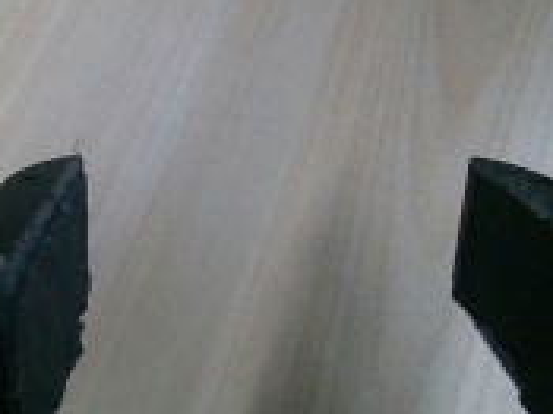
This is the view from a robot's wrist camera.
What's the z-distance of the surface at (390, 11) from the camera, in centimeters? Around 20cm.
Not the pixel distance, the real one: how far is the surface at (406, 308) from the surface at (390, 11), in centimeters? Around 9cm.
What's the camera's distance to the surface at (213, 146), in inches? Around 7in.
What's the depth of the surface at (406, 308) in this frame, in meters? Around 0.16m.
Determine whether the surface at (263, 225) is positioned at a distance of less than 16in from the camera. Yes.
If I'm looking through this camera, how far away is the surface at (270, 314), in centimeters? Around 16cm.
